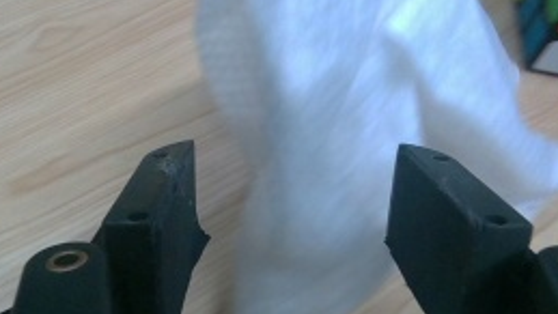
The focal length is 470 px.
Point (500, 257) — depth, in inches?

roughly 2.9 in

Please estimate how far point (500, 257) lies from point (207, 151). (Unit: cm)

roughly 10.3 cm

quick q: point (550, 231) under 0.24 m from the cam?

yes

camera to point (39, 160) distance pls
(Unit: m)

roughly 0.149 m

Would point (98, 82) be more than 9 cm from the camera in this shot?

yes

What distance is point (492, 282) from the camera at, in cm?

roughly 7.4 cm

